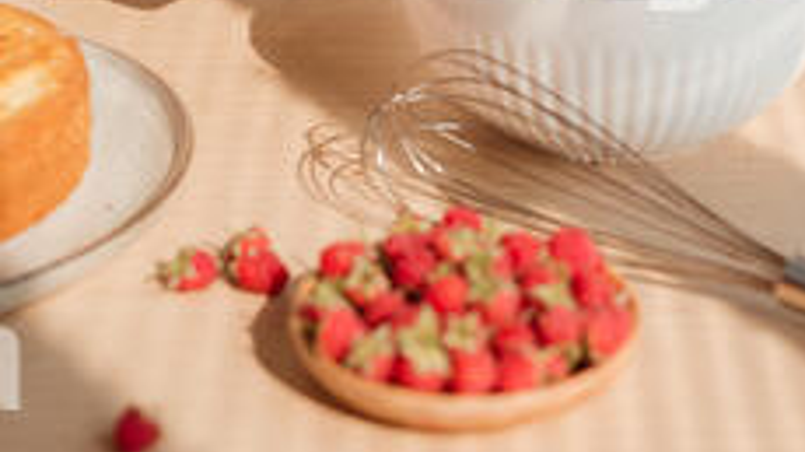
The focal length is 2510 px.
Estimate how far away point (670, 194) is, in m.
1.156
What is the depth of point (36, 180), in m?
1.089
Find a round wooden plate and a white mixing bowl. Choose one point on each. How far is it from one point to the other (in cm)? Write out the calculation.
Round wooden plate: pixel (453, 401), depth ≈ 98.3 cm
White mixing bowl: pixel (614, 33), depth ≈ 110.7 cm
Offset in the image plane ≈ 15.6 cm
Depth offset = 110.7 − 98.3 = 12.4 cm
Distance = √(offset in the image plane² + depth offset²) = √(15.6² + 12.4²) = 19.9 cm
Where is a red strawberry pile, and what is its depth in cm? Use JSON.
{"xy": [467, 306], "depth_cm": 100.9}
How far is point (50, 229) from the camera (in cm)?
110.7
